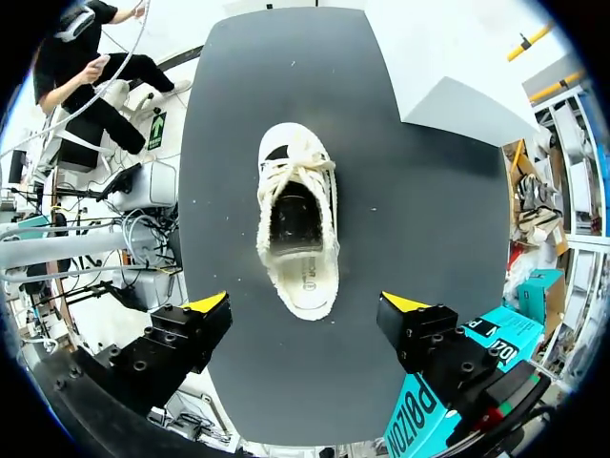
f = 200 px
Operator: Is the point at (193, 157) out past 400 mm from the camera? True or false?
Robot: false
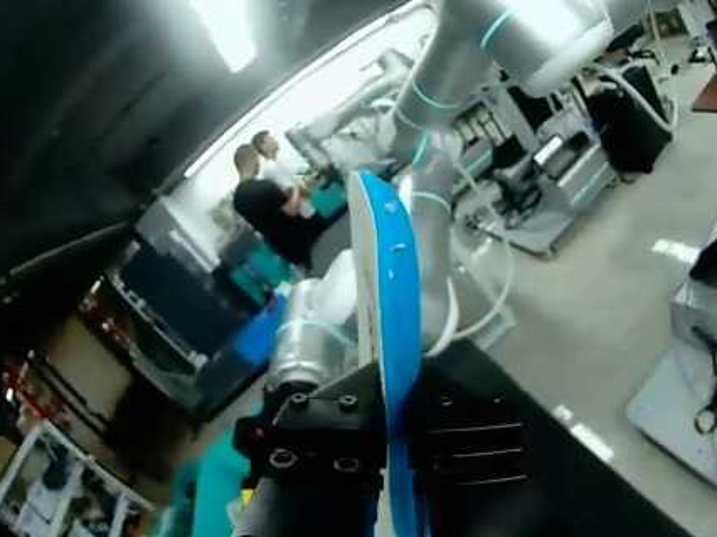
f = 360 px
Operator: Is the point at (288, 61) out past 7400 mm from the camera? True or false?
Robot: false
